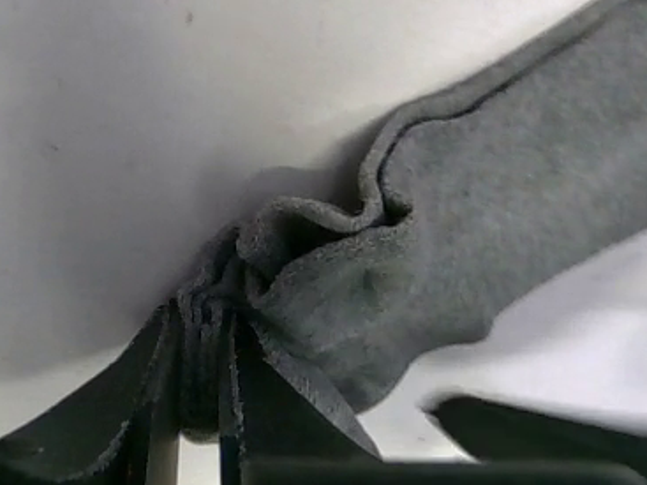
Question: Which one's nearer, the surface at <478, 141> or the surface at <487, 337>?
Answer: The surface at <478, 141>.

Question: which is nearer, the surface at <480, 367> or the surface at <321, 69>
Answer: The surface at <321, 69>.

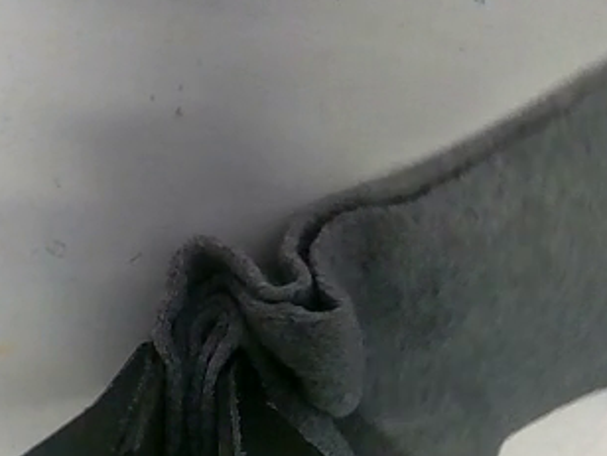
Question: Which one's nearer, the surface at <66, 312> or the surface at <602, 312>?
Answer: The surface at <66, 312>.

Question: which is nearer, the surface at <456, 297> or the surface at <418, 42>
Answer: The surface at <418, 42>.

